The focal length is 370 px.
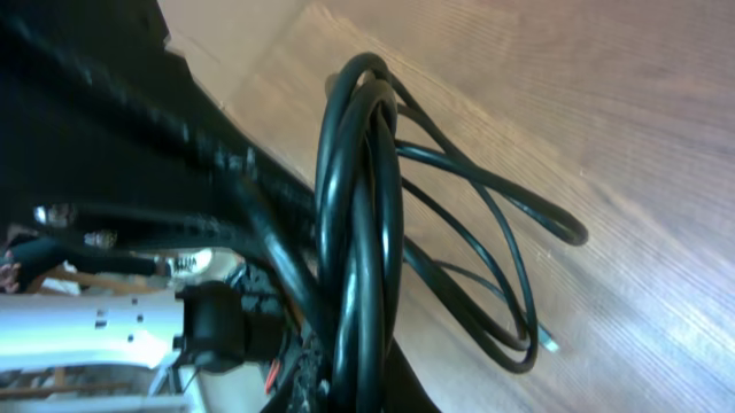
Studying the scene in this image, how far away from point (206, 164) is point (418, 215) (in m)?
0.39

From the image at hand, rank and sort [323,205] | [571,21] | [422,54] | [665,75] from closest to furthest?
[323,205] < [665,75] < [571,21] < [422,54]

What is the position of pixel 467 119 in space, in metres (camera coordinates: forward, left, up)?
(0.467, -0.130, 0.106)

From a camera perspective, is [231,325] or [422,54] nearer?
[231,325]

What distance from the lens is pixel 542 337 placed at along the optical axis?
33.8 centimetres

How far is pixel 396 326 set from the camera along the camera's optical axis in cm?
42.4

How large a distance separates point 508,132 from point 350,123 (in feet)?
1.31

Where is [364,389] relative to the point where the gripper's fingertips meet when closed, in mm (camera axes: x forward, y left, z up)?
(-32, 0, 3)

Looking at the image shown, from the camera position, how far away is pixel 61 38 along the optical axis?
7.3cm

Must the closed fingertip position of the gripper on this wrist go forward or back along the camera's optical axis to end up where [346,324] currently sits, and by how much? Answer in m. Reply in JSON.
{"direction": "back", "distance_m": 0.027}

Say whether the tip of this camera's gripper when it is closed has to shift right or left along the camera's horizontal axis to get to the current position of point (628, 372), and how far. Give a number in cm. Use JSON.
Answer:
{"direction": "right", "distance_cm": 21.4}

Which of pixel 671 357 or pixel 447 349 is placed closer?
pixel 671 357

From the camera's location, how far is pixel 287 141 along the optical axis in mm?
664

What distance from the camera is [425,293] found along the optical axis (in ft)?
1.38

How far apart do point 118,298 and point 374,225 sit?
0.36 m

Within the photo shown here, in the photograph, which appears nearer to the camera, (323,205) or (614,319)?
(323,205)

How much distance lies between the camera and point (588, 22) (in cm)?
42.2

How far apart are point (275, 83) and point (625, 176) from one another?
63.3 centimetres

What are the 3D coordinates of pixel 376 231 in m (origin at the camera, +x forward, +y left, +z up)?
(0.074, -0.002, -0.005)

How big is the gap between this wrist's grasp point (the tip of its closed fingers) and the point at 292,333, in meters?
0.41

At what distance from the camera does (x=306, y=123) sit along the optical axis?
2.134 feet

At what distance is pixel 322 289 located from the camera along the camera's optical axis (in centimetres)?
7.4

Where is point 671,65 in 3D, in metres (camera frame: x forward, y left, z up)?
(0.359, -0.299, 0.135)

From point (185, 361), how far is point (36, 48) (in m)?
0.35

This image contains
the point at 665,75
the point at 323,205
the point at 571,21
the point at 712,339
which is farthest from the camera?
the point at 571,21

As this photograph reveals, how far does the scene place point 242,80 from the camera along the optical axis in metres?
0.83

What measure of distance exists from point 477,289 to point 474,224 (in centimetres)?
7.2
